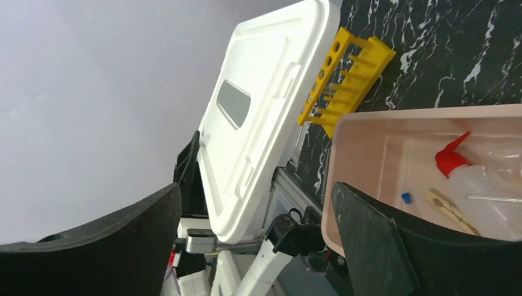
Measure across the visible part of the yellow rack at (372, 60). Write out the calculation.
True span ≈ 22.7 cm
Opposite edges: (325, 131), (368, 38)
Apparent span = √((368 − 325)² + (131 − 38)²) = 102 px
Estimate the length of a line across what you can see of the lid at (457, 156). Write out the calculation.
True span ≈ 3.3 cm
Opposite edges: (449, 143), (463, 165)
Apparent span = √((463 − 449)² + (165 − 143)²) = 26 px
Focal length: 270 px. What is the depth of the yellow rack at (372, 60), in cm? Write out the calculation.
Depth = focal length × true span ÷ apparent span = 270 × 22.7 ÷ 102 = 60.1 cm
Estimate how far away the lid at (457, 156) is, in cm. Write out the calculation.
Depth = focal length × true span ÷ apparent span = 270 × 3.3 ÷ 26 = 34.3 cm
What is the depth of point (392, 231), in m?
0.08
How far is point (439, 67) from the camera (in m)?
0.43
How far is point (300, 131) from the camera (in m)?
0.85
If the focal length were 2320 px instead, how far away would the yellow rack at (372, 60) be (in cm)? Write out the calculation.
Depth = focal length × true span ÷ apparent span = 2320 × 22.7 ÷ 102 = 516.3 cm
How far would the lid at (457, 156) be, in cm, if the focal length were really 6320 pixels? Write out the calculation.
Depth = focal length × true span ÷ apparent span = 6320 × 3.3 ÷ 26 = 802.2 cm
